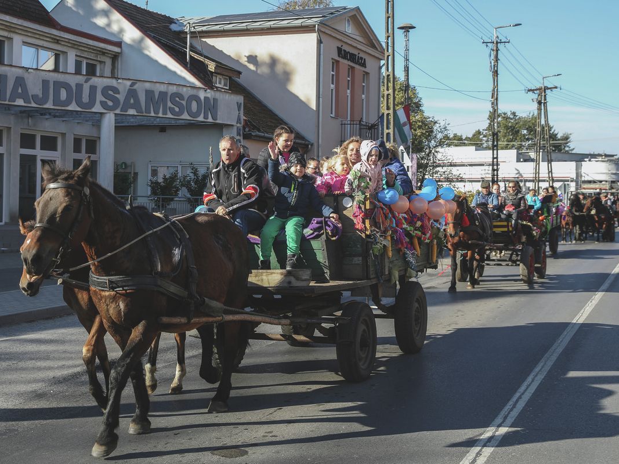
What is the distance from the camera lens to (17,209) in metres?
21.4

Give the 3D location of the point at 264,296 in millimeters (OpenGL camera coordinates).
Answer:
(-447, -647, -7145)

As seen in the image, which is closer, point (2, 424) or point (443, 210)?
point (2, 424)

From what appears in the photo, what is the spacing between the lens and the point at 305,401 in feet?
21.4

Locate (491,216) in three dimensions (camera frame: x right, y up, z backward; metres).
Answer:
(4.19, 0.35, -16.43)

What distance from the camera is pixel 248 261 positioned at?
260 inches

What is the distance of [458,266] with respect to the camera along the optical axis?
1646cm

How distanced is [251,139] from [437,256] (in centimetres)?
1686

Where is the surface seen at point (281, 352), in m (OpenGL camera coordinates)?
(-0.34, -1.48, -8.73)

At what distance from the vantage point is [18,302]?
11.4 meters

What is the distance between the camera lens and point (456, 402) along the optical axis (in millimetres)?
6452

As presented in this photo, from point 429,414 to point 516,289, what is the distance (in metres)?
9.71

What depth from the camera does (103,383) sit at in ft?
23.4

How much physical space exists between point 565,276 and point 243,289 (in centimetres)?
1330

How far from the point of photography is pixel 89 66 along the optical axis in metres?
24.9

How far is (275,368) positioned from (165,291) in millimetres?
2975

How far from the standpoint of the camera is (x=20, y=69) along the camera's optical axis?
1810cm

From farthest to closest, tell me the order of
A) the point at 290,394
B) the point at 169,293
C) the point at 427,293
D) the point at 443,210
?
the point at 427,293 → the point at 443,210 → the point at 290,394 → the point at 169,293

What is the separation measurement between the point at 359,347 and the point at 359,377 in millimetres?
295

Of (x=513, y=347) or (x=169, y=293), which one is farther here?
(x=513, y=347)

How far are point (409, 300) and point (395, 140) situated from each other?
18685 mm

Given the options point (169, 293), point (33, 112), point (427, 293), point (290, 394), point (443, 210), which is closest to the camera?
point (169, 293)

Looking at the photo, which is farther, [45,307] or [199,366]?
[45,307]
